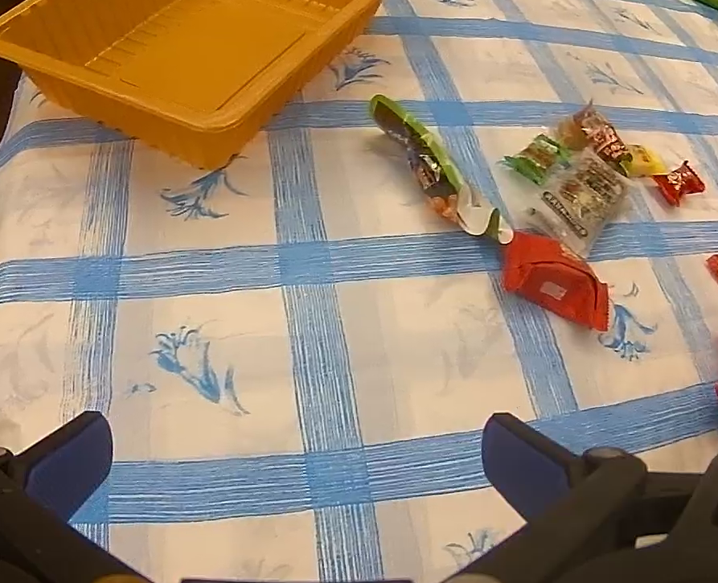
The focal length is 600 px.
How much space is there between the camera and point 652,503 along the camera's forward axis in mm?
84

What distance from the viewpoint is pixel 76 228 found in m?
0.312

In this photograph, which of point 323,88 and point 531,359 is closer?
point 531,359

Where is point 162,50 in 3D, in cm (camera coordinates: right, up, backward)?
(-14.7, 18.4, -41.3)

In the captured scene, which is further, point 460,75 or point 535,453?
point 460,75

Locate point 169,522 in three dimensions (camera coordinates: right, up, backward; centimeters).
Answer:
(-7.9, -9.9, -23.3)

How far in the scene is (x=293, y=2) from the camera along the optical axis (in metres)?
0.469

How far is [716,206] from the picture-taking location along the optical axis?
1.289 ft

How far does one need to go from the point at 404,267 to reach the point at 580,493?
0.246m

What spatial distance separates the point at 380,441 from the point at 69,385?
149mm

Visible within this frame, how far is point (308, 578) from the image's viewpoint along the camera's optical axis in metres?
0.229

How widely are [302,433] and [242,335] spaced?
0.058 metres

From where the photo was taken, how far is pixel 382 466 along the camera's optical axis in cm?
26.1

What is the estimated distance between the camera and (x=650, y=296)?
1.098 ft

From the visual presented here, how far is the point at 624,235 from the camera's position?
36.0 centimetres

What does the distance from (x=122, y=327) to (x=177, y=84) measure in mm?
198

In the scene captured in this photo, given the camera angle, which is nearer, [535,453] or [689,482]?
[689,482]
